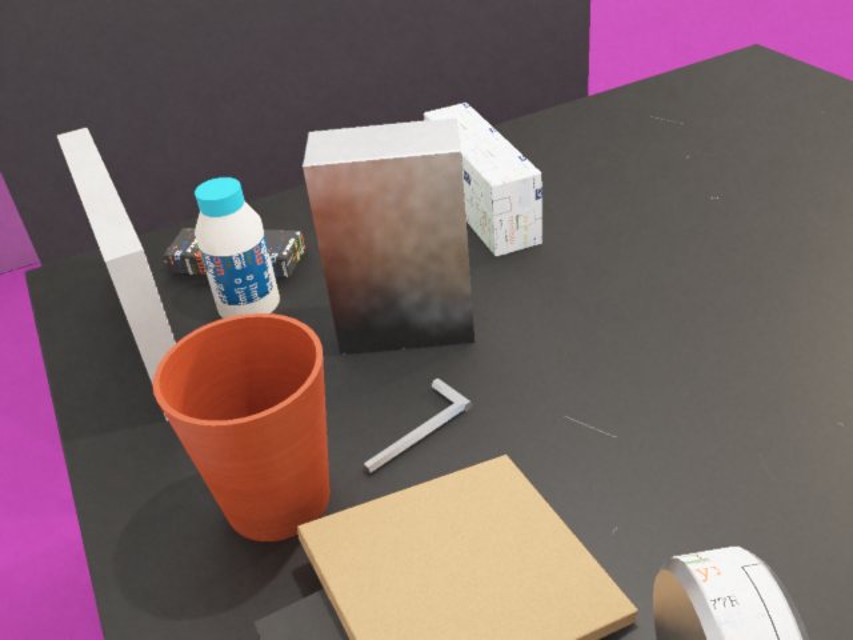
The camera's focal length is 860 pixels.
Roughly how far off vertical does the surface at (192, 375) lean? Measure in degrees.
about 8 degrees
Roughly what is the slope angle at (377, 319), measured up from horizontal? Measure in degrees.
about 90 degrees
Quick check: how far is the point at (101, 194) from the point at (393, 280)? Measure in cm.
about 18.6 centimeters
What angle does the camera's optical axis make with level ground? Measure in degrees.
about 38 degrees
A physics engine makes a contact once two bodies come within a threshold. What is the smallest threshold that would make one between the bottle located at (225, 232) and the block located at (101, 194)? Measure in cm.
about 3.9 centimeters
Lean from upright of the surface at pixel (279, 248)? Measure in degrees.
about 90 degrees
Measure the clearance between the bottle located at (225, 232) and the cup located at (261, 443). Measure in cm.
about 13.3 centimeters
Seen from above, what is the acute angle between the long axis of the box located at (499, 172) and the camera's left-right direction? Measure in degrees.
about 70 degrees
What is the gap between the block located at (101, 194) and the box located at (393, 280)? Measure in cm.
about 9.7 centimeters
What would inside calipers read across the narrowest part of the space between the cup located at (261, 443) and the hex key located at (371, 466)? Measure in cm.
about 2.1 centimeters
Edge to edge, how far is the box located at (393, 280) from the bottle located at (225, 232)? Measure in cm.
about 5.3 centimeters
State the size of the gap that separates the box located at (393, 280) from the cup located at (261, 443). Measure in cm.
about 8.2 centimeters
